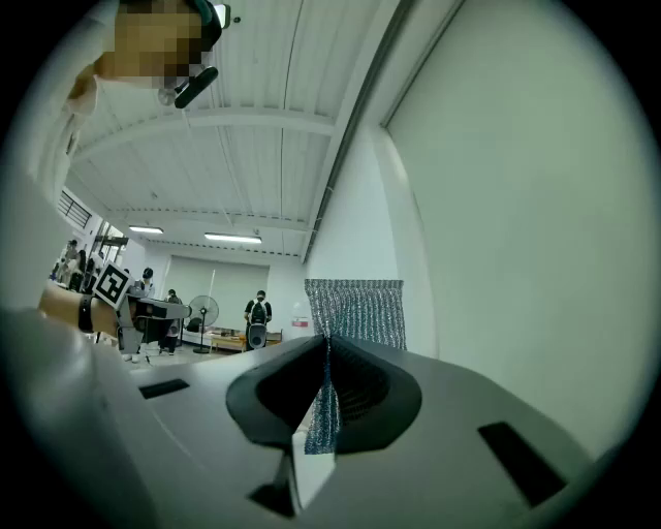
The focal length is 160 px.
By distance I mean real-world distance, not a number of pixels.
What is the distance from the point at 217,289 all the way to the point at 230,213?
7.853ft

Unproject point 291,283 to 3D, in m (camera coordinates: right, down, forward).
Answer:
(-1.075, 0.611, 4.199)

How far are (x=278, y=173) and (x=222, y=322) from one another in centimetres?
386.2

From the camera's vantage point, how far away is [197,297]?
3116mm

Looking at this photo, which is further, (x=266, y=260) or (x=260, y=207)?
(x=266, y=260)

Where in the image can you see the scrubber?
(353,307)

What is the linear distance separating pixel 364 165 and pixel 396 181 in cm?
35.7

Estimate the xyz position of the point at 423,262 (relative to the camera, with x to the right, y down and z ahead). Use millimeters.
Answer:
(395, 6, 604)

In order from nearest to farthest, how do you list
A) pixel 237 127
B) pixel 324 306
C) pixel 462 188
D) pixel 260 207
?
pixel 324 306
pixel 462 188
pixel 237 127
pixel 260 207

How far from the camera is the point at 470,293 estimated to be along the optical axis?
1.311 ft

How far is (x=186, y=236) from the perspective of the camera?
321.6cm

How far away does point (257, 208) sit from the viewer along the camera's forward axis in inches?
97.60

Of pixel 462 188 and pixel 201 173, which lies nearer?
pixel 462 188

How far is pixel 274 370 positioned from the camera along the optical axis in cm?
6.6

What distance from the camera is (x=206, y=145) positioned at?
51.36 inches

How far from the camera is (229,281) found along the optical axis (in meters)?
3.884

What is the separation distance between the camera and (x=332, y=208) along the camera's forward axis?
190.2 centimetres

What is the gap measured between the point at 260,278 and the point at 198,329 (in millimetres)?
2146
